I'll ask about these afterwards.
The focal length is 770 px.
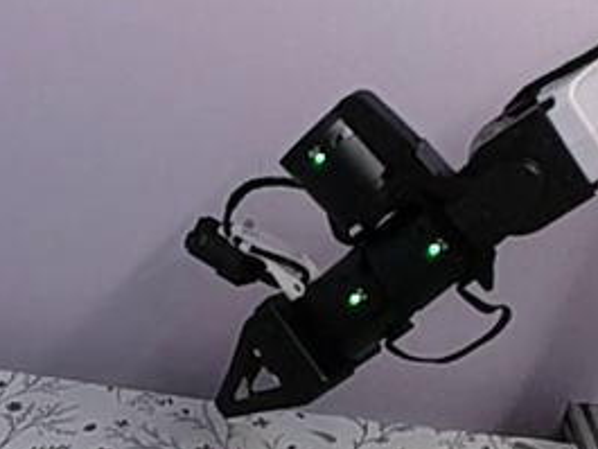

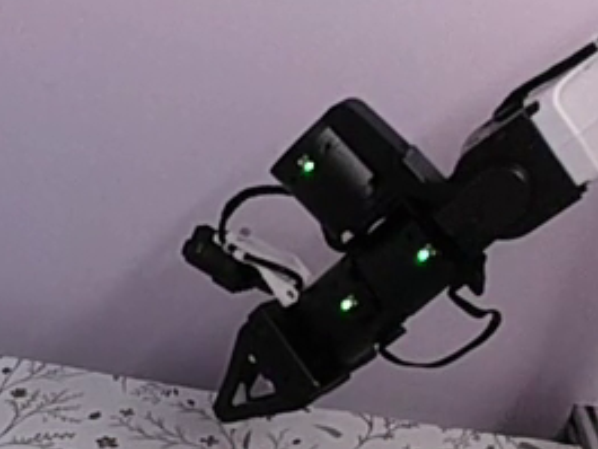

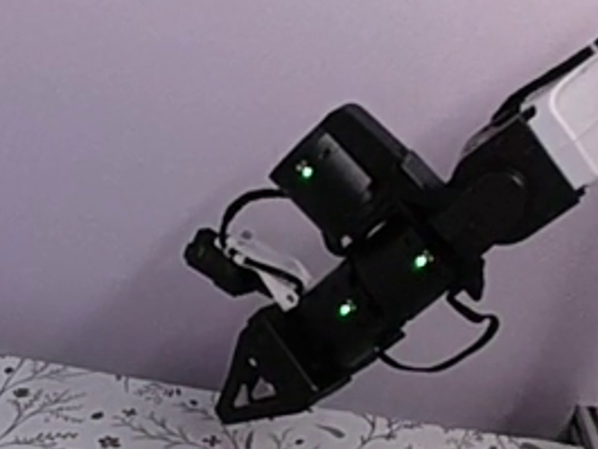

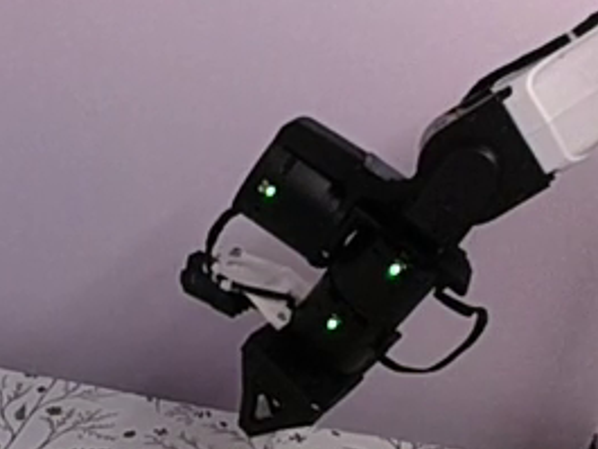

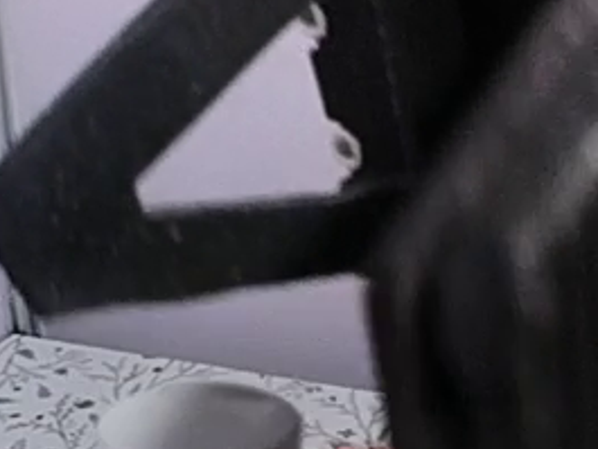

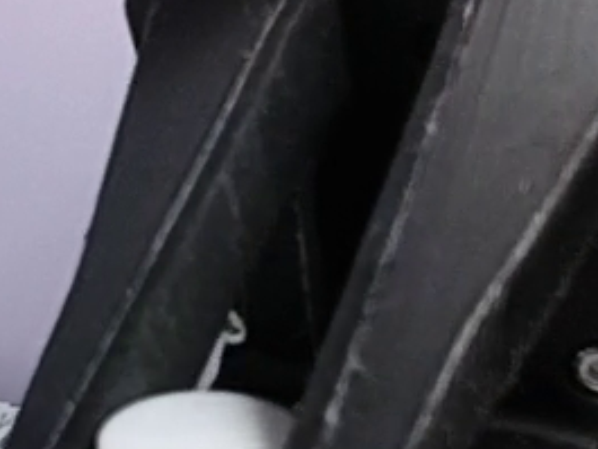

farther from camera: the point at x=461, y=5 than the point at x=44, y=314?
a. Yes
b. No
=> b. No
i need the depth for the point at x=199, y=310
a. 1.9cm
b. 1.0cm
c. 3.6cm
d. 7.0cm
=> d. 7.0cm
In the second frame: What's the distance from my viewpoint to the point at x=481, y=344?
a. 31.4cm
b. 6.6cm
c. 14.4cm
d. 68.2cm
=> d. 68.2cm
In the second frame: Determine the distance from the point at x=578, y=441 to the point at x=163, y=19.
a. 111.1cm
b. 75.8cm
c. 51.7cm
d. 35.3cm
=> c. 51.7cm
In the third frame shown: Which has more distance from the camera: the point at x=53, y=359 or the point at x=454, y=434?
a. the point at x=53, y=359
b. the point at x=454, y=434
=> a. the point at x=53, y=359
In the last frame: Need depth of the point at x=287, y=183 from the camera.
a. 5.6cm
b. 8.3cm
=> b. 8.3cm
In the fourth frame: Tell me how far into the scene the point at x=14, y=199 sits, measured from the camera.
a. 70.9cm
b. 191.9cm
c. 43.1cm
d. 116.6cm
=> a. 70.9cm
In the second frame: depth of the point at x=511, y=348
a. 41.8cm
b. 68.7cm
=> b. 68.7cm
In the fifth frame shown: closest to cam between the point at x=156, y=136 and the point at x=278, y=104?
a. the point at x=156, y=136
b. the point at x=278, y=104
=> a. the point at x=156, y=136
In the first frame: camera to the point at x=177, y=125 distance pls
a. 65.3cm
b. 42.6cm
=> a. 65.3cm
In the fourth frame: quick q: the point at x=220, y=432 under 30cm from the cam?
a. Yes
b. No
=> b. No
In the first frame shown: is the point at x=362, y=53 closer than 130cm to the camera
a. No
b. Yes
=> b. Yes
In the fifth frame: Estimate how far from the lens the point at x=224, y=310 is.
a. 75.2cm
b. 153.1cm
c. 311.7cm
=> a. 75.2cm
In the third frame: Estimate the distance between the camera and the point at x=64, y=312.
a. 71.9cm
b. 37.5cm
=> a. 71.9cm
